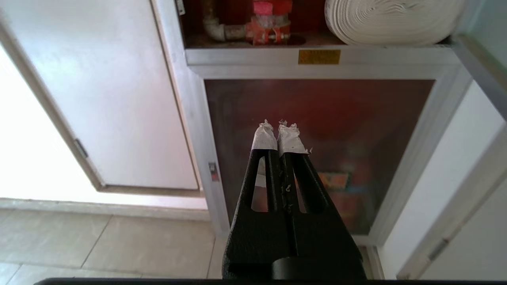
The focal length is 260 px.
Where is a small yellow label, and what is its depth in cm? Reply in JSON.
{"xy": [312, 56], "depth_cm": 58.5}
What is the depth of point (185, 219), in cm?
137.7
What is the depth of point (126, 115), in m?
1.01
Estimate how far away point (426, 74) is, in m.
0.58
